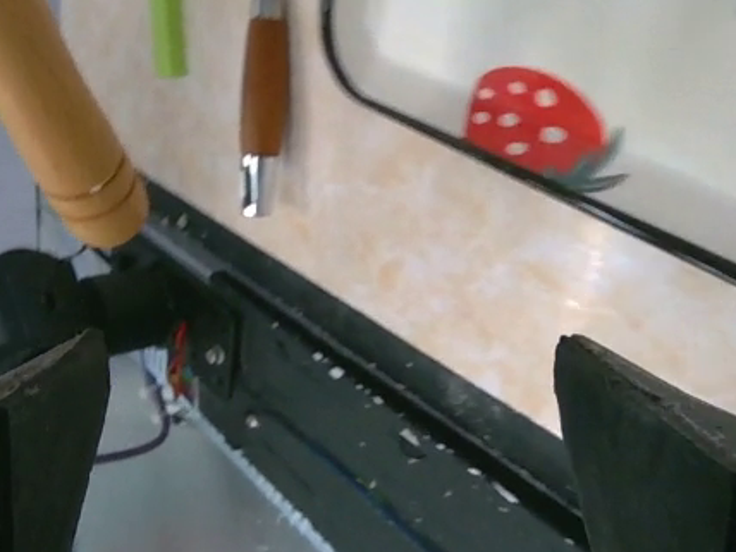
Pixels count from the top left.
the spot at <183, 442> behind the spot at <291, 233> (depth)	15.7 cm
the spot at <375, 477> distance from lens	42.2 cm
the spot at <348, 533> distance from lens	44.6 cm
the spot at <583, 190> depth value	28.4 cm
